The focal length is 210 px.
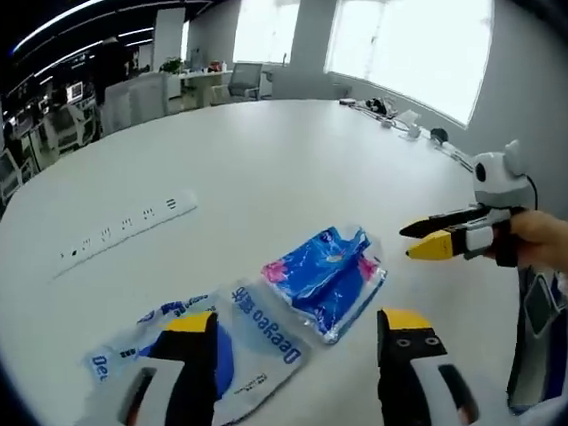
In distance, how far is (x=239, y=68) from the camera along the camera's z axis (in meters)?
2.336

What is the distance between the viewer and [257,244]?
0.269m

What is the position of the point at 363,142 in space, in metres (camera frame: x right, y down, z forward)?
(0.255, -0.232, 0.626)

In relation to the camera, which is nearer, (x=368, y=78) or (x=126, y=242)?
(x=126, y=242)

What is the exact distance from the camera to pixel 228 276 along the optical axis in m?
0.228

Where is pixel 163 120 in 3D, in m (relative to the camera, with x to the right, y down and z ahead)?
(-0.451, -0.344, 0.636)

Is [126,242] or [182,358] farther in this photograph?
[126,242]

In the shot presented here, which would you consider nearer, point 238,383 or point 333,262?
point 238,383

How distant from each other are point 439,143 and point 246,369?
54.62 inches

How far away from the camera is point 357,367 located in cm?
15.8

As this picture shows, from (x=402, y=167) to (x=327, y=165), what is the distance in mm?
254

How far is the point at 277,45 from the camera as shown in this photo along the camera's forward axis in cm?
255.9

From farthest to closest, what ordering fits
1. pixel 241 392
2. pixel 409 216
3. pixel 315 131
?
pixel 315 131 > pixel 409 216 > pixel 241 392

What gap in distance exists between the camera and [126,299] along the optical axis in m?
0.179

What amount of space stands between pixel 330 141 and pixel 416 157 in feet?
1.134

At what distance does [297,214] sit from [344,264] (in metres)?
0.124

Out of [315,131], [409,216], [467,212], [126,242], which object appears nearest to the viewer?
[467,212]

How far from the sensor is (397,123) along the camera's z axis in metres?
1.039

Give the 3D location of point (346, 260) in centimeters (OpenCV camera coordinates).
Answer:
(6.8, 5.2, 22.0)

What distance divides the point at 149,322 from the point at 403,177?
0.585 metres

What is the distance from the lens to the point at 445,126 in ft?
4.601

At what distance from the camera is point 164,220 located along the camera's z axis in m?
0.279

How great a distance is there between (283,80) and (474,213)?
63.93 inches
